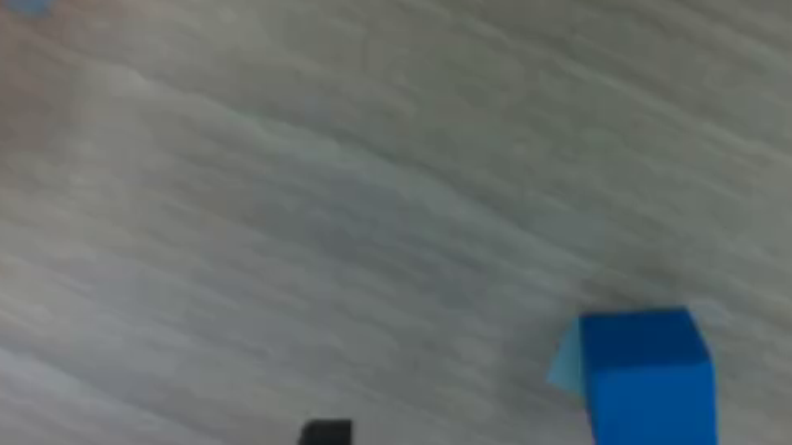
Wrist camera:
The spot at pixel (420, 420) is 0.0 inches above the table.
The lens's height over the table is 8.7 inches.
